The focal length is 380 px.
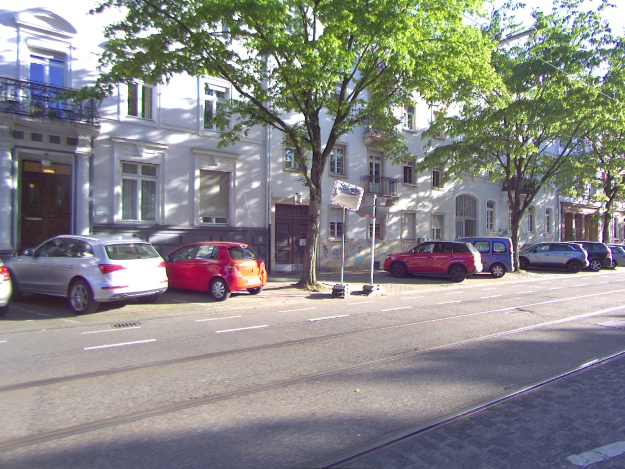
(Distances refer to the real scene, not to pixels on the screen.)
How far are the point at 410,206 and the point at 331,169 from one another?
5.60m

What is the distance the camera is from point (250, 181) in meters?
17.0

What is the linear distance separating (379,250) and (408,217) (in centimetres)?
298

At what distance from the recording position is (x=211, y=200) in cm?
1620

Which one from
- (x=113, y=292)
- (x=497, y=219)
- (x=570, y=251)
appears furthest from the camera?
(x=497, y=219)

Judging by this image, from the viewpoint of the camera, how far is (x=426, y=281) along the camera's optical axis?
1465cm

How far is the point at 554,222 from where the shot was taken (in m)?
31.2

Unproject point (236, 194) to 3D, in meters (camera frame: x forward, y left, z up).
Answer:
(16.68, 3.22, 1.65)

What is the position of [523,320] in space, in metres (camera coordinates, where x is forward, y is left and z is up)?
(7.42, -4.20, -1.64)

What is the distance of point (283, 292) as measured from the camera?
11830 mm

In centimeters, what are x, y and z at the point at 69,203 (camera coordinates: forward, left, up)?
(1511, 920, 114)

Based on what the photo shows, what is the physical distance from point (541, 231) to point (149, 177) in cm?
2895

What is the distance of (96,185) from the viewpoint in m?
13.9

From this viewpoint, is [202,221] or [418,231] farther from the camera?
[418,231]

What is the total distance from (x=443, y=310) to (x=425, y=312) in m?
0.48

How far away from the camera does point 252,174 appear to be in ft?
55.9

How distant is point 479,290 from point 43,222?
51.8 feet

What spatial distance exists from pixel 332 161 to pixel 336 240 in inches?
170

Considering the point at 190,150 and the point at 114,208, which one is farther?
the point at 190,150

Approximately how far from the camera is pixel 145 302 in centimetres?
999

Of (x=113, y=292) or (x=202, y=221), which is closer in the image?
(x=113, y=292)

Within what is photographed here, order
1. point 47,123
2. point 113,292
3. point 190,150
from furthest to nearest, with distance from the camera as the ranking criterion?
1. point 190,150
2. point 47,123
3. point 113,292

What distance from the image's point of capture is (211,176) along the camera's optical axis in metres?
16.2
